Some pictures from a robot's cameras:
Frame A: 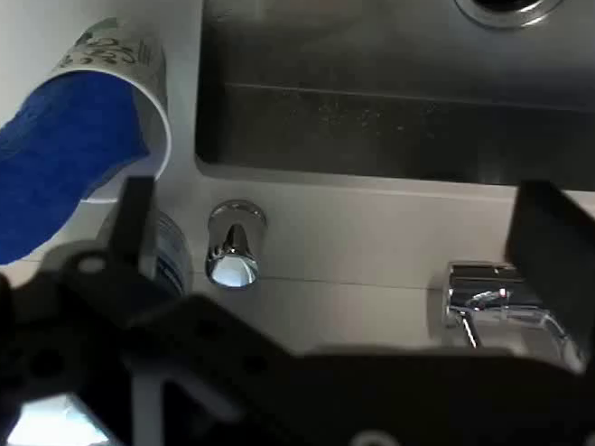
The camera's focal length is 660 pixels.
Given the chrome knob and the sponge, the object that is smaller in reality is the chrome knob.
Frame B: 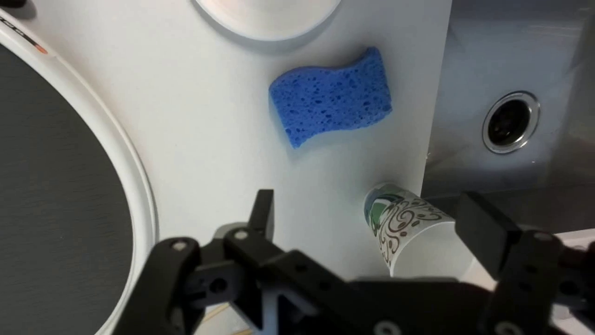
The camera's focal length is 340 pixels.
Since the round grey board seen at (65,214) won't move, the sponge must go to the left in the image to meet it.
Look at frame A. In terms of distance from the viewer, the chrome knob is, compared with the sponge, farther.
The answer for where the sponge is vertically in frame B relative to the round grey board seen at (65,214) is up.
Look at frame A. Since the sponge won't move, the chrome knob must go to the left in the image to meet it.
